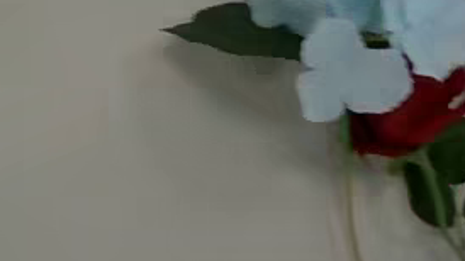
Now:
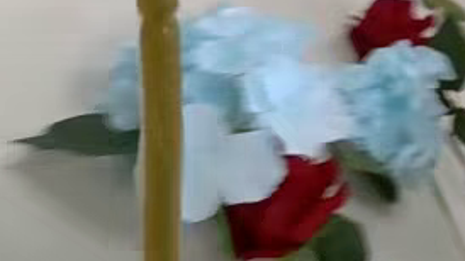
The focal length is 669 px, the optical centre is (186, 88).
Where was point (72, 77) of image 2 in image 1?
out of view
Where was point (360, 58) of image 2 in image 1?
out of view
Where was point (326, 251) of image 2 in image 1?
[441, 152]
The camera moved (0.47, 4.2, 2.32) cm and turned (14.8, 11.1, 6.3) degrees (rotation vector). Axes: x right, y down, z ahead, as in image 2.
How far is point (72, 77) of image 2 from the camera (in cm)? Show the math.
Same point in image 1: out of view, so can't triangulate
Depth: about 41.2 cm
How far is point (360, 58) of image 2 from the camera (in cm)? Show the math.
Same point in image 1: out of view, so can't triangulate
Depth: about 66.2 cm
